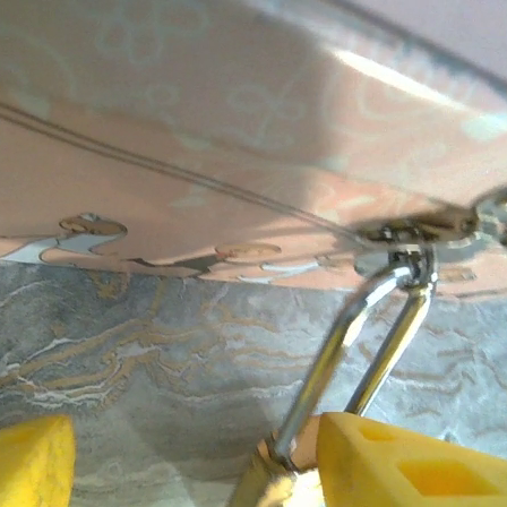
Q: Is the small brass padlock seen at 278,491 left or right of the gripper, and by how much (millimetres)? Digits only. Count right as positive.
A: 18
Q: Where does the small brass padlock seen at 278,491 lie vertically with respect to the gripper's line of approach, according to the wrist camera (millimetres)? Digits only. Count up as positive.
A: -12
